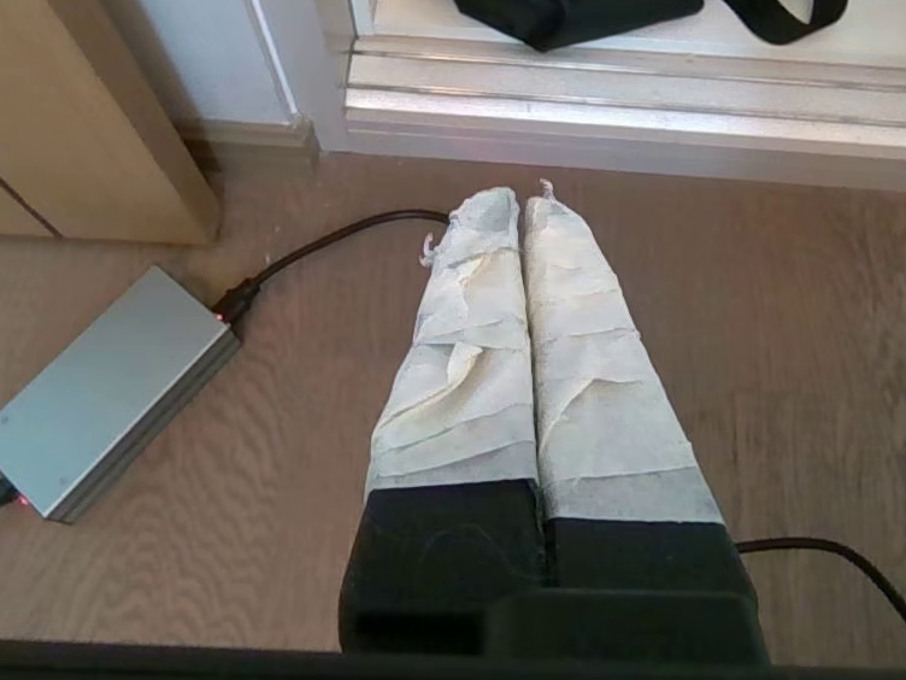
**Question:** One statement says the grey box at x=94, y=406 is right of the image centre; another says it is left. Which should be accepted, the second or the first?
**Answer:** the second

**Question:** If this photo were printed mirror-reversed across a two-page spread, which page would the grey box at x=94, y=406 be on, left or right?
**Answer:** right

